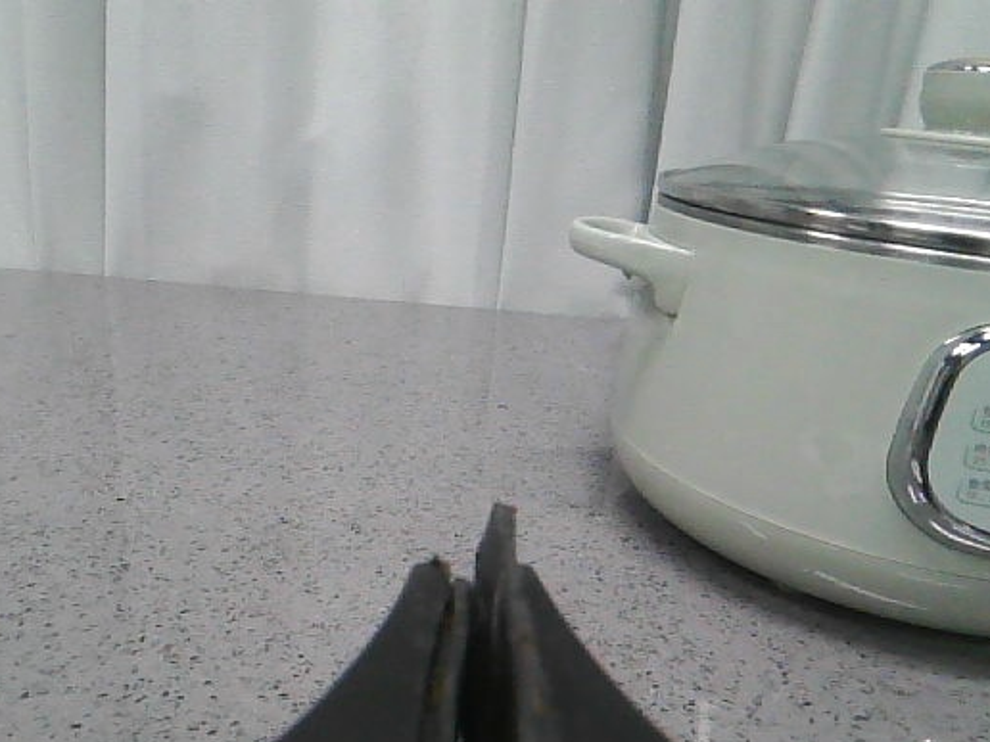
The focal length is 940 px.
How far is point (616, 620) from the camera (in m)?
0.324
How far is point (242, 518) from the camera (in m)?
0.372
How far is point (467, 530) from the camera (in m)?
0.382
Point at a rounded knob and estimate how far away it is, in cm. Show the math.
Position in the image: (985, 94)
Edge pixels: (983, 135), (989, 61)
Apparent span = √((989 − 983)² + (135 − 61)²) = 74 px
Actual span ≈ 2.6 cm
Depth = focal length × actual span ÷ apparent span = 940 × 2.6 ÷ 74 = 33.0 cm
